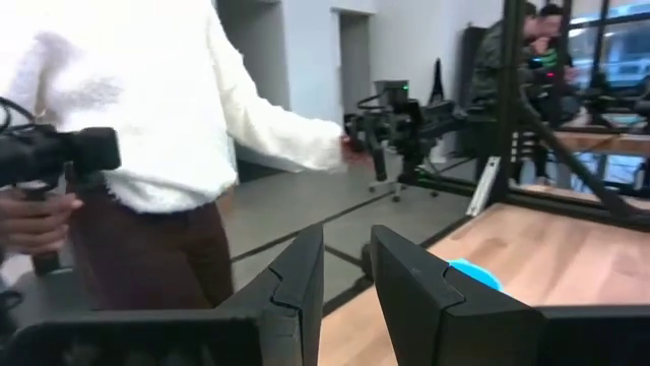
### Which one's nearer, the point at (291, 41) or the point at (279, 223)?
point at (279, 223)

